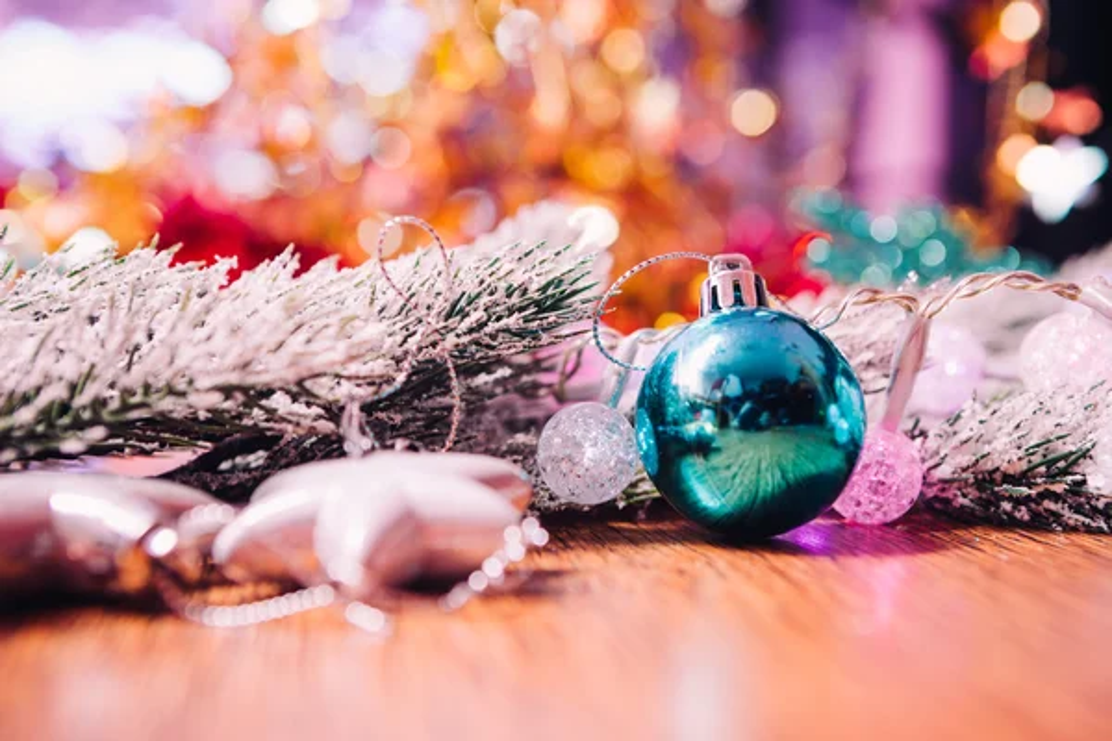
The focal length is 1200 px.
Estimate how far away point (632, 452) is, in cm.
28.2
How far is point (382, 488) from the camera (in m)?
0.224
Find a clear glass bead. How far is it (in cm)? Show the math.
Position in the image: (588, 452)
Edges: (573, 502), (603, 404)
Size in the image = √((603 - 573)² + (502 - 404)²) = 102 px
Real size ≈ 2.4 cm
Distance from the camera = focal length × real size / size in the image = 1200 × 2.4 / 102 = 28.2 cm
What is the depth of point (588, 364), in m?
0.342
